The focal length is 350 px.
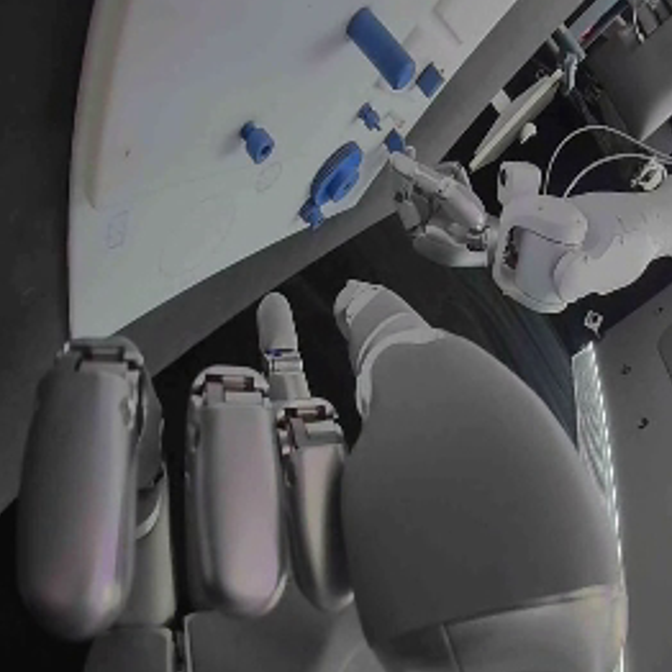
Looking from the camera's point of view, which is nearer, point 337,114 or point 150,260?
point 150,260

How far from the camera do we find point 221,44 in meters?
0.11

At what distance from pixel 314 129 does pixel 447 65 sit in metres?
0.18

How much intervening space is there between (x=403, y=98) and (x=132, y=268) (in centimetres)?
27.1

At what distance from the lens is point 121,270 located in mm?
173

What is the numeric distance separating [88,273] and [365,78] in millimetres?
202

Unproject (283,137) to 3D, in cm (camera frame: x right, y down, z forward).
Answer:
(-3.1, -9.3, 19.1)

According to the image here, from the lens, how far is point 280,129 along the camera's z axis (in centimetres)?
18.1

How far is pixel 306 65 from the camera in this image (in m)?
0.15

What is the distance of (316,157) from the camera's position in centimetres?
27.4

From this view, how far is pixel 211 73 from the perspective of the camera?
112mm

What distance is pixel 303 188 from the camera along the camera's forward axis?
0.997 feet

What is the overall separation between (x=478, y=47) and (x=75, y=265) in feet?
1.41

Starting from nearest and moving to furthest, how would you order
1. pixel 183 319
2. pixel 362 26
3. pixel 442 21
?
pixel 362 26, pixel 442 21, pixel 183 319

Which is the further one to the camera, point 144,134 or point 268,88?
point 268,88

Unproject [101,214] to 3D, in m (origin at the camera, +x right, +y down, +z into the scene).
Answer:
(-0.105, -0.045, 0.133)

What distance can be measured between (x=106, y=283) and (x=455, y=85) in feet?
1.44

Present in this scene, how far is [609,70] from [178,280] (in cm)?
185.6

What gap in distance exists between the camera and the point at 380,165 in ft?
1.39

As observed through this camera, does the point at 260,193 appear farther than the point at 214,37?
Yes

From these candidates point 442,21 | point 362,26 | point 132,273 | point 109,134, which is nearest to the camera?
point 109,134

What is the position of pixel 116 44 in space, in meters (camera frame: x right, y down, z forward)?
(-0.064, -0.068, 0.076)

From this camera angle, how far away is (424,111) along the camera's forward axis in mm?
377
